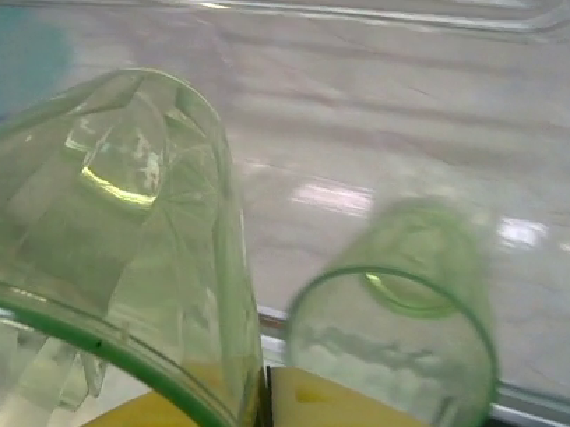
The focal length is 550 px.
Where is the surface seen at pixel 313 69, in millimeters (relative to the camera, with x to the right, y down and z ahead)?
(14, -74, 278)

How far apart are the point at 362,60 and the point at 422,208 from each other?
81 millimetres

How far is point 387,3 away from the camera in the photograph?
0.836 feet

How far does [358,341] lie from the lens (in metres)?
0.330

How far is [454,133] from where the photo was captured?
0.875 feet

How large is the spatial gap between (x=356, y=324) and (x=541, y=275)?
102 mm

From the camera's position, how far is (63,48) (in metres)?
0.328

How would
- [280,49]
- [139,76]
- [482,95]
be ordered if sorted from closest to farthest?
[482,95]
[280,49]
[139,76]

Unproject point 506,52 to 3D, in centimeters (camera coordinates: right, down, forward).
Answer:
(9.7, -7.1, 24.6)

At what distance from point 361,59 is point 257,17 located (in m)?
0.058

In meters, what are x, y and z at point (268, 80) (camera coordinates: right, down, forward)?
(-0.009, -0.071, 0.289)

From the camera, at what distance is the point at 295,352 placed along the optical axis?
1.146 feet

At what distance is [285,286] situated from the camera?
1.096 feet

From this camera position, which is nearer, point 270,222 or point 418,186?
point 418,186

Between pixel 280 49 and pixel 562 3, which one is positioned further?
pixel 280 49

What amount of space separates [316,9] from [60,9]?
6.37 inches

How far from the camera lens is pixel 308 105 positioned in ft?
0.941

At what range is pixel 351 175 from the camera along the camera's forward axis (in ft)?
0.961

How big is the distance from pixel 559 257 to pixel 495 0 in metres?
0.124

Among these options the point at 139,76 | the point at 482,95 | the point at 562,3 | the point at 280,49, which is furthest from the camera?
the point at 139,76

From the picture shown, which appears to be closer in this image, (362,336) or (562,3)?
(562,3)

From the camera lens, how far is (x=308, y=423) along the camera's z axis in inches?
2.84

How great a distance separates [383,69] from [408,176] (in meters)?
0.056
